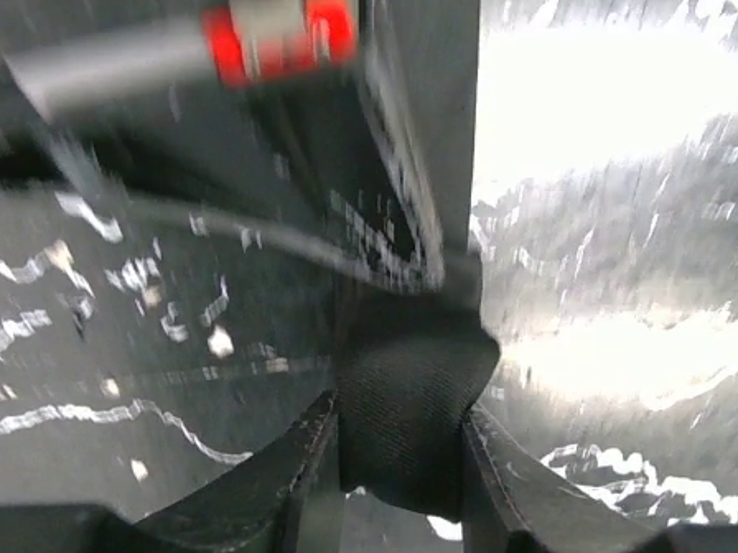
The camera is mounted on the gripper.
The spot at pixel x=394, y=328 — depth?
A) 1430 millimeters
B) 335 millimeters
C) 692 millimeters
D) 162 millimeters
D)
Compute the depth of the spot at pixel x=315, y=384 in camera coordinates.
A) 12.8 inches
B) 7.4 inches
B)
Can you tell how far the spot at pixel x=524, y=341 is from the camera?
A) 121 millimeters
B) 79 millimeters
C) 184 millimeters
C)
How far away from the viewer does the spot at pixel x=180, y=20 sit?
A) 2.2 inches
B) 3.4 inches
B)
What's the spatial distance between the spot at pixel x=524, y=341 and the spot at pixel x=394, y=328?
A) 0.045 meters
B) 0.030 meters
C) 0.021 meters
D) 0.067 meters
A)
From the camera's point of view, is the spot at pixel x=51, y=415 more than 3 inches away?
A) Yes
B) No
A)
